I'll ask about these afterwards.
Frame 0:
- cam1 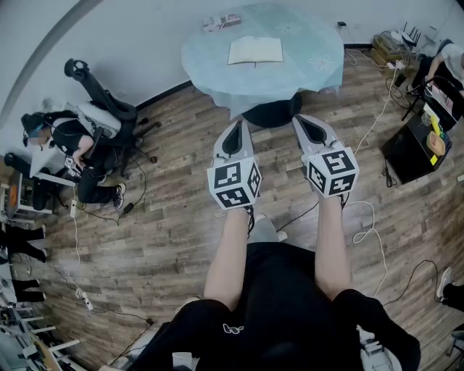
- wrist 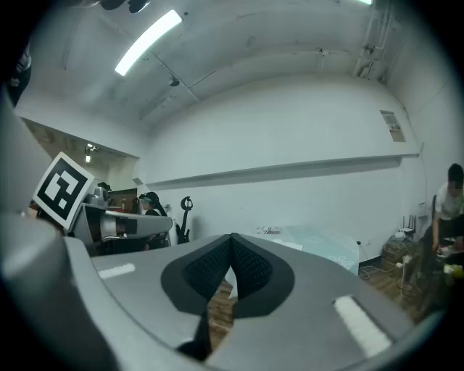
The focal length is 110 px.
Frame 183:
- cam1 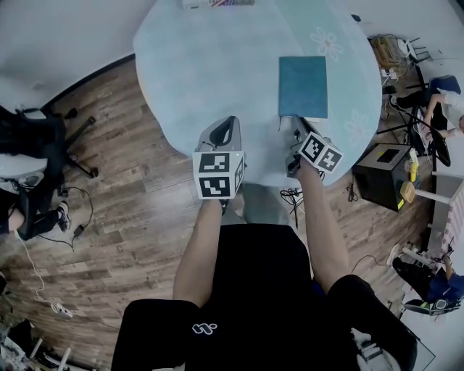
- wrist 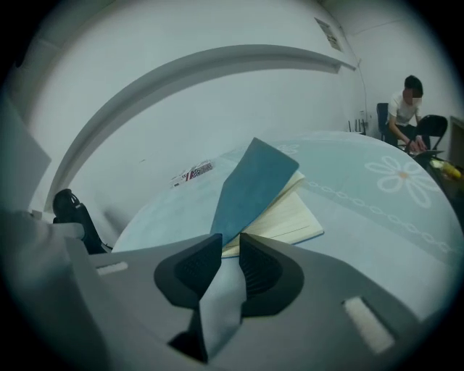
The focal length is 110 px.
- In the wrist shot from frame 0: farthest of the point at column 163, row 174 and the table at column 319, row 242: the point at column 163, row 174
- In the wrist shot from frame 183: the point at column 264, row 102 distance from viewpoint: 3 feet
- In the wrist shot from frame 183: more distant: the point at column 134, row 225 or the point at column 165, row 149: the point at column 165, row 149
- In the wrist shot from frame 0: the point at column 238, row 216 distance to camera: 5 feet
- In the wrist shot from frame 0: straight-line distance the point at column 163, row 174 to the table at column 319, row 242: 8 feet
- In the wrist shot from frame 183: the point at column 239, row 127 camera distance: 3 feet
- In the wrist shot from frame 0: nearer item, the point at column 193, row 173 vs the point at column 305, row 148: the point at column 305, row 148
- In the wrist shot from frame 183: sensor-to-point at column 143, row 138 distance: 2 feet
